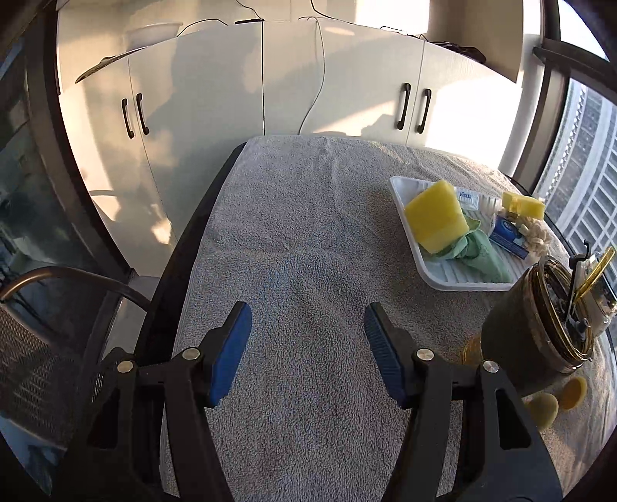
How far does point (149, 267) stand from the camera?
0.968 meters

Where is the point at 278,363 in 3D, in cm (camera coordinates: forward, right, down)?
(16.4, -2.1, 8.8)

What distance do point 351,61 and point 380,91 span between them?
104 millimetres

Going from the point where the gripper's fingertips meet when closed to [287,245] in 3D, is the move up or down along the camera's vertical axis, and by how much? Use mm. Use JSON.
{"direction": "up", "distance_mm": 36}

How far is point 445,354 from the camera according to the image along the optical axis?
16.6 centimetres

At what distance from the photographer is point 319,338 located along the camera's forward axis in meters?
0.178

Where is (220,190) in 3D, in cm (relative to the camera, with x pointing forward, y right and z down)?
(33.1, -12.8, -8.4)

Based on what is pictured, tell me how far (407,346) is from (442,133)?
671 mm

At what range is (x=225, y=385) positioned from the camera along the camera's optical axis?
2.82 inches

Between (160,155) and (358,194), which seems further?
(160,155)

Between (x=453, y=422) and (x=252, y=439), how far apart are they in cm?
15.4

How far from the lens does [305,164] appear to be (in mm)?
387

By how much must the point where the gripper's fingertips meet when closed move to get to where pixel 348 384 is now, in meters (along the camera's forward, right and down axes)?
(0.022, 0.031, 0.066)

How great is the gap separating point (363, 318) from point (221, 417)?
0.459 feet

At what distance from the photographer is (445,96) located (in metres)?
0.455

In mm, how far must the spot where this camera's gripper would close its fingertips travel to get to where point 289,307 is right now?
74

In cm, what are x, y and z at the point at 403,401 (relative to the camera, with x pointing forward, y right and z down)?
(6.0, 3.1, 5.0)

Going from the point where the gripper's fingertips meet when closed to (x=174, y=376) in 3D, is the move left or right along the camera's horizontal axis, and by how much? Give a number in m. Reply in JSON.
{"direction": "left", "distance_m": 0.042}

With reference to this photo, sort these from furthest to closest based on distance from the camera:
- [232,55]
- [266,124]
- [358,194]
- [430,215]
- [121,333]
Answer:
[121,333]
[266,124]
[232,55]
[358,194]
[430,215]

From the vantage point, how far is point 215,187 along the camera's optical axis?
33.8 cm

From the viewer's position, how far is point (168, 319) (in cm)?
18.5

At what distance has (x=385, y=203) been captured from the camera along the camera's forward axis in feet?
1.037

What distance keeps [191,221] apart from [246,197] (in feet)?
0.271

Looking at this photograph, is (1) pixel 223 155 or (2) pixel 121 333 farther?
(2) pixel 121 333

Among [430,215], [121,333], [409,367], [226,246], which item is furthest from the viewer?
[121,333]

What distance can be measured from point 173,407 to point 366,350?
157 millimetres

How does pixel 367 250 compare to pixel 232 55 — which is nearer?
pixel 367 250
